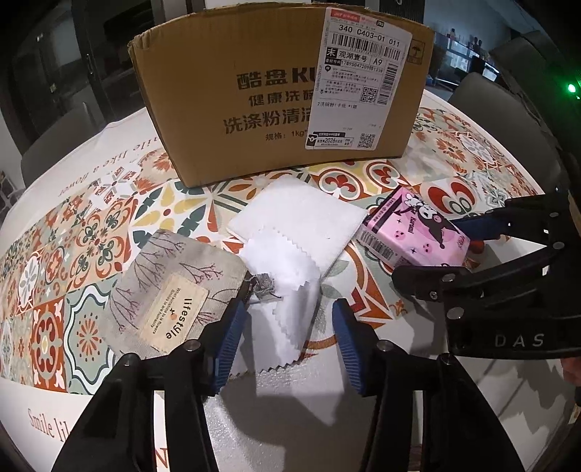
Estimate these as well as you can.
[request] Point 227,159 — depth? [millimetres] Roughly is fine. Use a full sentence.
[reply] From the viewpoint of this photo, point 227,159 is 171 millimeters away.
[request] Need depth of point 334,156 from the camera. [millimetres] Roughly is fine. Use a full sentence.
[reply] The picture puts point 334,156 at a depth of 193 millimeters.
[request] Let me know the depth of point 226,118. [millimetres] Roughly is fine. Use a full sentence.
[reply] The depth of point 226,118 is 139 millimeters.
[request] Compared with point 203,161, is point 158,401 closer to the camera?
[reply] yes
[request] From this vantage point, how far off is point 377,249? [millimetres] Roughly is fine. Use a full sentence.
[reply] The depth of point 377,249 is 139 millimeters.
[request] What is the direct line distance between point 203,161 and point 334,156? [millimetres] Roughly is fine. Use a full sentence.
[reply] As the crow flies, point 203,161 to point 334,156 is 117 millimeters.
